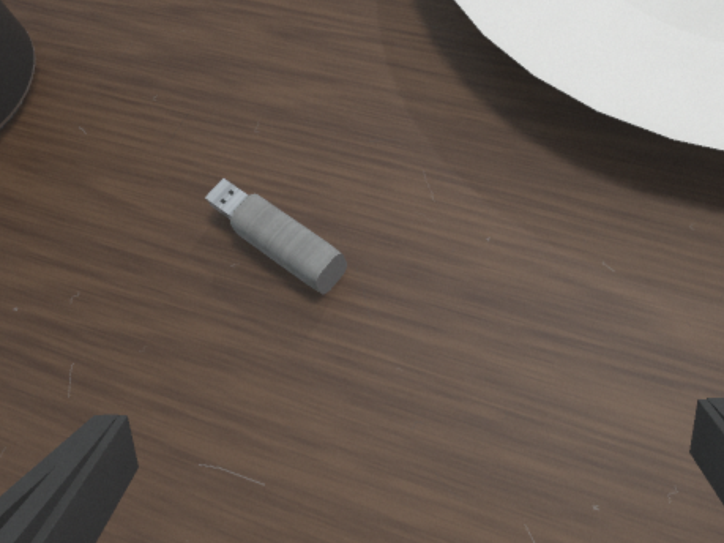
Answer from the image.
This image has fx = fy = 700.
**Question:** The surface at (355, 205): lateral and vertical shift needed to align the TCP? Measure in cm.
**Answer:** left 1.5 cm, up 0.2 cm

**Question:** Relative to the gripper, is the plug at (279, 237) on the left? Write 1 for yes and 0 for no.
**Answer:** 1

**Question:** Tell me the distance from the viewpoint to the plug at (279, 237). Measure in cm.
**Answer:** 19.3 cm

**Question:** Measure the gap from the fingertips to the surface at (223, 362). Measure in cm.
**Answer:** 10.7 cm

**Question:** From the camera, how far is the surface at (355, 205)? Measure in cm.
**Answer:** 20.8 cm

